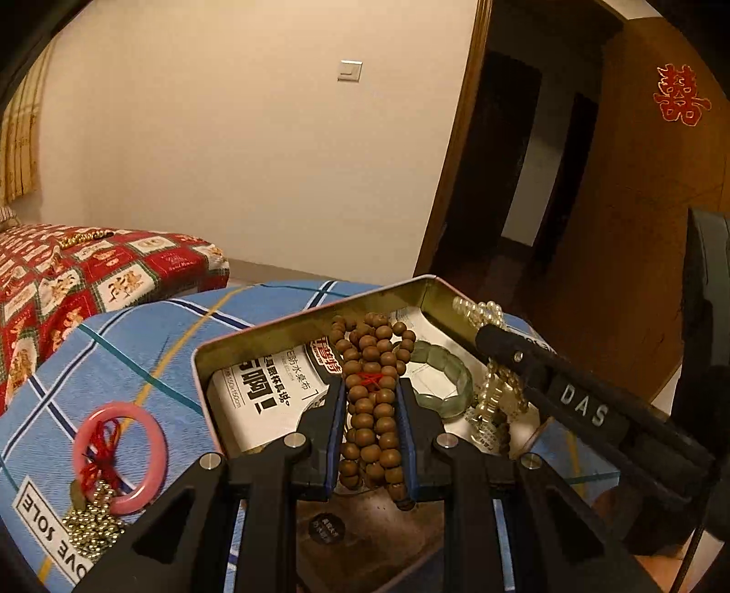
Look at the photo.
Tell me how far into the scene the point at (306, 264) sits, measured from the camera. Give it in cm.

130

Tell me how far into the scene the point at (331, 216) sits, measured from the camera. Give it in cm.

116

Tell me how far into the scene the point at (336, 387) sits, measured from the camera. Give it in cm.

11

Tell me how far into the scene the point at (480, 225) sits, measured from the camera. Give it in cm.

262

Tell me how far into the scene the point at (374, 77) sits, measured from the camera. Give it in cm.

80

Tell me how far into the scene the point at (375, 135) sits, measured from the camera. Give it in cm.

94

